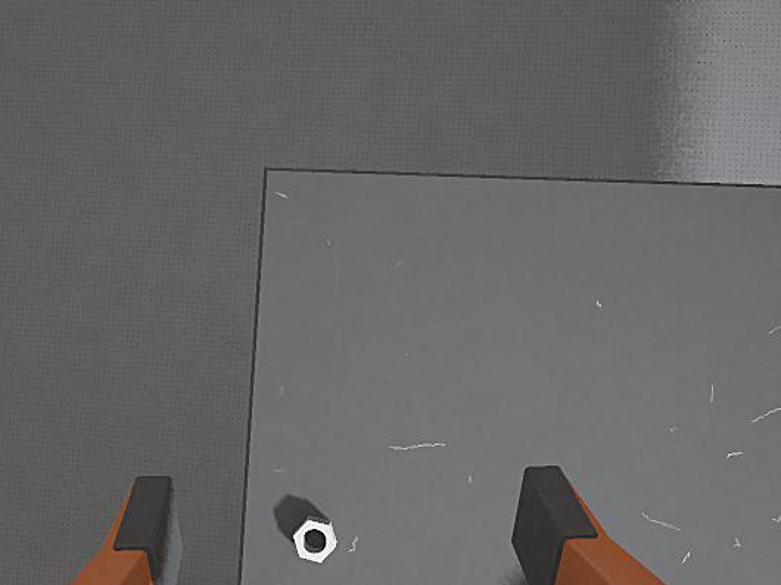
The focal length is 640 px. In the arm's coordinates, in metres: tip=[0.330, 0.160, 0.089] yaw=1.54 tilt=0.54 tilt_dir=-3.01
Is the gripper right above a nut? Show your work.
Nut: at (308, 550)
Where the gripper would land: (355, 449)
Error right in the image ~ -0.021 m
Error up in the image ~ -0.042 m
Image right, in the arm's axes = (cos(yaw), sin(yaw)) = (cos(1.54), sin(1.54)) = (0.031, 1.000)
Image up, in the arm's axes = (-sin(yaw), cos(yaw)) = (-1.000, 0.031)
Move = error right * image right + error up * image up = -0.021 * (0.031, 1.000) + (-0.042) * (-1.000, 0.031) = (0.041, -0.022) m
Target = tip + move = (0.330, 0.160) + (0.041, -0.022) = (0.371, 0.138) m
Distance to move = sqrt(0.041**2 + (-0.022)**2) = 0.047 m
Lined up (within 0.02 m)? 0.047 >= 0.02, so no
